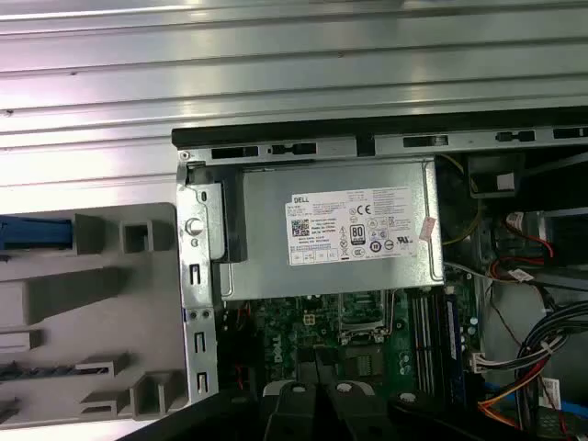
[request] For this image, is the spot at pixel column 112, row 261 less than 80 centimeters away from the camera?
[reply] Yes
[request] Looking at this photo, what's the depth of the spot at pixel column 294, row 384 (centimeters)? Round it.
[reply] 12 centimeters
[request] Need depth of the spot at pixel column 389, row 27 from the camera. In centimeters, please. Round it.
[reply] 39 centimeters
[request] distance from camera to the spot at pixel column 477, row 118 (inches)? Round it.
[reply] 8 inches
